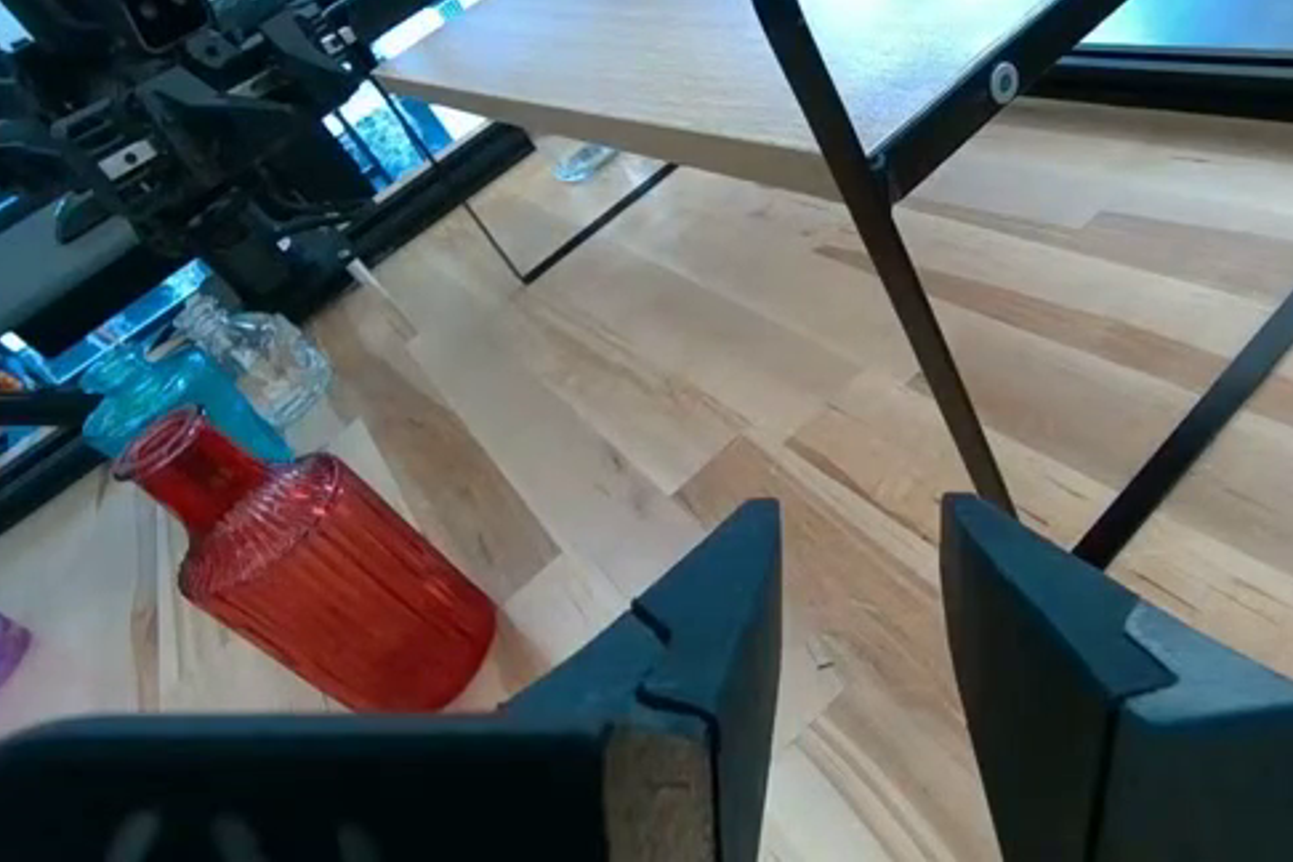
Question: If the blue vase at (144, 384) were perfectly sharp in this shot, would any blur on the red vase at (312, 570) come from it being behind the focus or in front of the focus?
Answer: in front of the focus

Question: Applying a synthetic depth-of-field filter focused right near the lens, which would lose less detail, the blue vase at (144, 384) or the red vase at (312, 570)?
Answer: the red vase

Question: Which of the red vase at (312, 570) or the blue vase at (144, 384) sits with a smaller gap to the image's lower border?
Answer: the red vase

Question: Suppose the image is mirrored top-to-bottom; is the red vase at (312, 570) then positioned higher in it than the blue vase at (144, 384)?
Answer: yes

